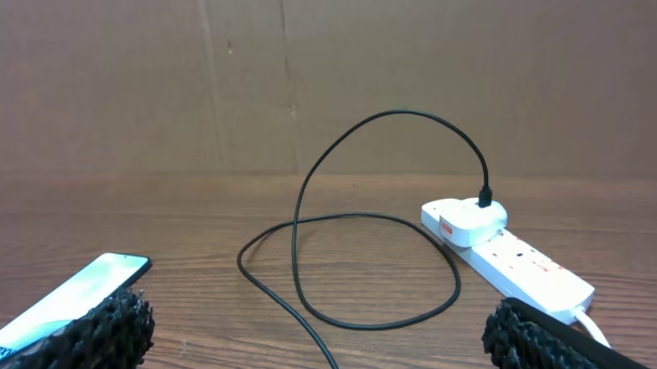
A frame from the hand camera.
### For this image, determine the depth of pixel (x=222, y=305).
Looks like 35.8 cm.

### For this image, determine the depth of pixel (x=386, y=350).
Looks like 29.8 cm.

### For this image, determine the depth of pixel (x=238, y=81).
Looks like 60.9 cm.

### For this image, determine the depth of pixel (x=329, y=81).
Looks like 58.4 cm.

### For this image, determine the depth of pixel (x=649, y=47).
Looks like 48.9 cm.

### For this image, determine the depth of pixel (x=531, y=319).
Looks like 8.1 cm.

